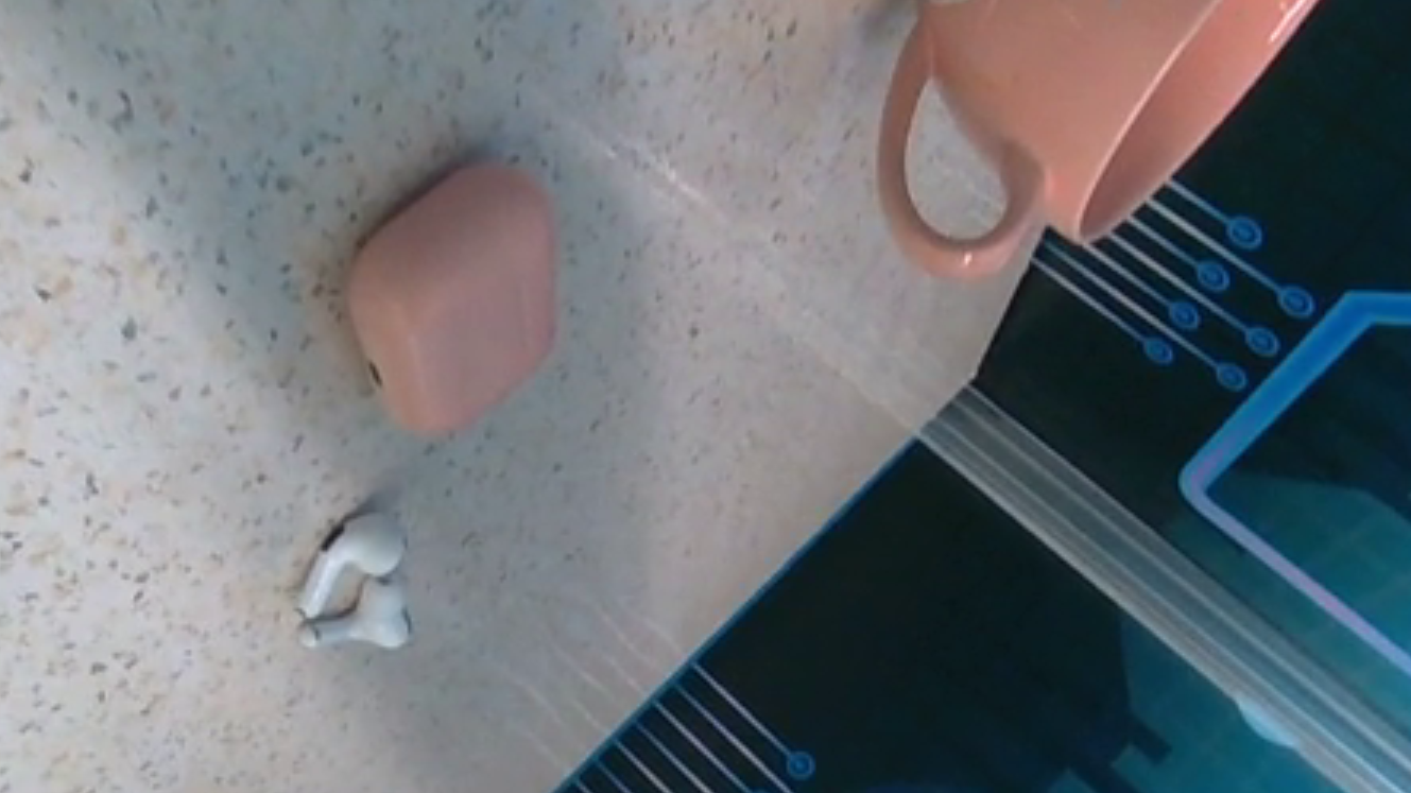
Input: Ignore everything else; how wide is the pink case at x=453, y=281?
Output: Maybe 0.044m.
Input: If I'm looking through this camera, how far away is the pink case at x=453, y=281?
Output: About 0.229m.
